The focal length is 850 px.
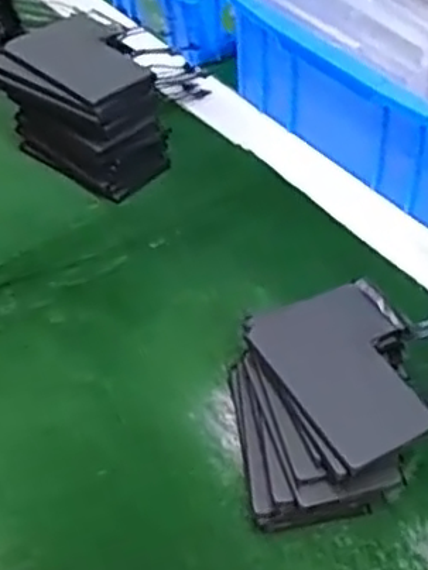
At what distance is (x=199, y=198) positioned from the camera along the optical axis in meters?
0.520

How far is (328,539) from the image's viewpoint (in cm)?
36.5

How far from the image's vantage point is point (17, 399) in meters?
0.422

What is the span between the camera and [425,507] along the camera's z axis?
0.371 metres

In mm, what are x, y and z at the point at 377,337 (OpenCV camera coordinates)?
(74, 24, 382)

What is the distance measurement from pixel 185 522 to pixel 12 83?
0.951 ft

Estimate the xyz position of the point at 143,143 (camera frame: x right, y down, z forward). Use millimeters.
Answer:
(-42, -85, 514)

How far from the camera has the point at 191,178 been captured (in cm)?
53.6

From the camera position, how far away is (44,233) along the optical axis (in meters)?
0.503

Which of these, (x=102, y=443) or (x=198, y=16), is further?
(x=198, y=16)

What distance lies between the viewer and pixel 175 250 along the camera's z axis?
48.9cm

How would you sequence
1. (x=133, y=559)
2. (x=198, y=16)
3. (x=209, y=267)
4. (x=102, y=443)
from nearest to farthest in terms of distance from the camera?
(x=133, y=559) → (x=102, y=443) → (x=209, y=267) → (x=198, y=16)

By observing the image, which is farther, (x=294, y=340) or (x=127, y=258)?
(x=127, y=258)

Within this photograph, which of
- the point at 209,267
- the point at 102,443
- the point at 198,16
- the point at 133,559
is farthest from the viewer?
the point at 198,16

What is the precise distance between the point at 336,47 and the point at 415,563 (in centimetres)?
30.1

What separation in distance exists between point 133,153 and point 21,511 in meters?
0.226

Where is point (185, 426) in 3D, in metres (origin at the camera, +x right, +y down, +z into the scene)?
(-0.013, 0.067, 0.405)

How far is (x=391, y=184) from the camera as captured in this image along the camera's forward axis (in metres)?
0.512

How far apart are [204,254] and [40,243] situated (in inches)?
3.72

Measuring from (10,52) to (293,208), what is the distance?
0.632ft

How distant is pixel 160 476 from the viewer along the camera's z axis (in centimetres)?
38.6
